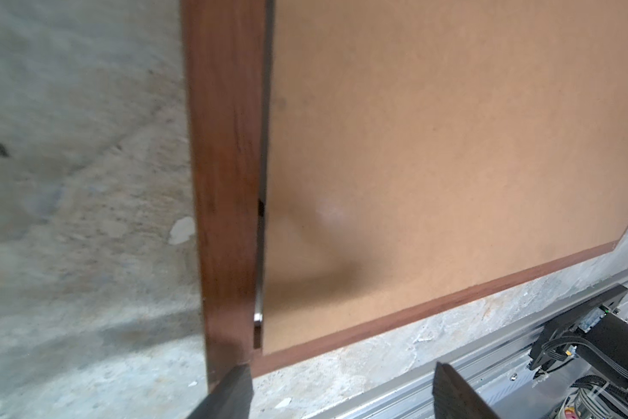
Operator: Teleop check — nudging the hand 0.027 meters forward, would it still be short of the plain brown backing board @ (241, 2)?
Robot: no
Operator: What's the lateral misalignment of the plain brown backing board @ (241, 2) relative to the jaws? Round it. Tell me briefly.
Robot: Around 0.02 meters left.
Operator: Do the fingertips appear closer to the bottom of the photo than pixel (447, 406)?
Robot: No.
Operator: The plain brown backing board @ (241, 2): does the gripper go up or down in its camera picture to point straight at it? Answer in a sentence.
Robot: Go up.
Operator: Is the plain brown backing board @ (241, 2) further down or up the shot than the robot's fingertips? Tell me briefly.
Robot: The plain brown backing board @ (241, 2) is further up in the shot.
